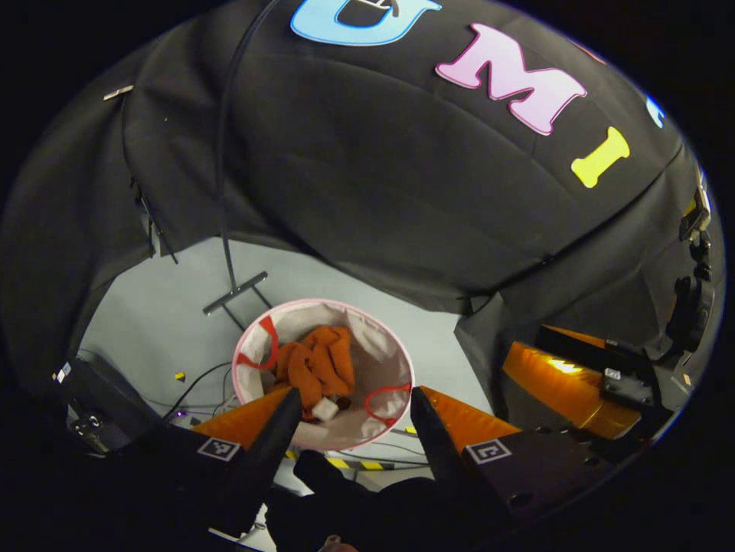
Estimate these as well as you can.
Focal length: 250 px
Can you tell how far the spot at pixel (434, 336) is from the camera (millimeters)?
The camera is 938mm from the spot at pixel (434, 336).

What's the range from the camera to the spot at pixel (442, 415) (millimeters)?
I'd say 110mm.

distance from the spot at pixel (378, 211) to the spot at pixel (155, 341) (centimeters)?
91.6cm or so.

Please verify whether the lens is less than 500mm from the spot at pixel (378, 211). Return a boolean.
false

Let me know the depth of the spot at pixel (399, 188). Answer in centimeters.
Roughly 62.9cm from the viewpoint.

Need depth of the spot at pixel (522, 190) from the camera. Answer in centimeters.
Its depth is about 52.7cm.

